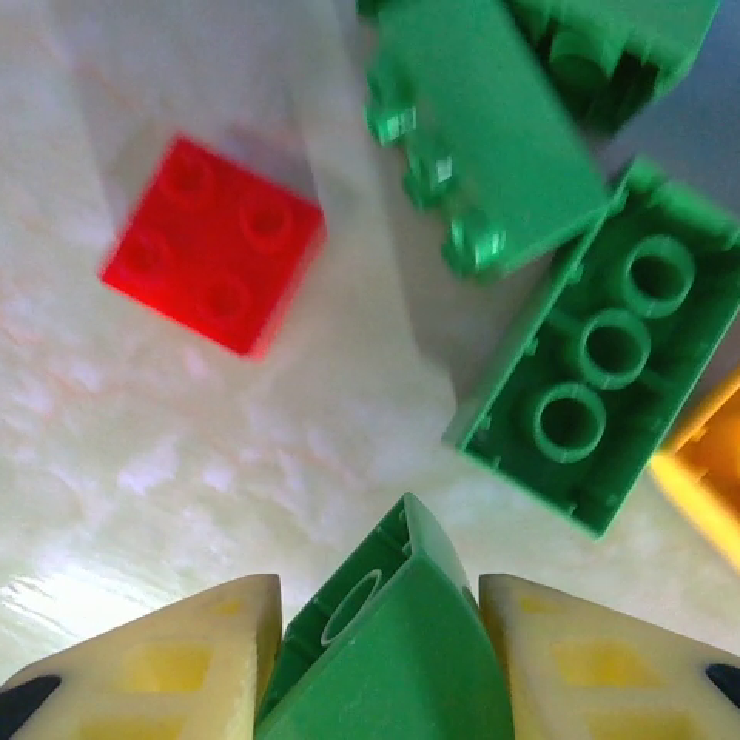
Operator: I need the width of the loose red brick at (216, 244).
Robot: Probably around 3.2 centimeters.
Operator: Can you tell me which is farther away, the loose red brick at (216, 244) or the green brick at (390, 694)?
Robot: The farther one is the loose red brick.
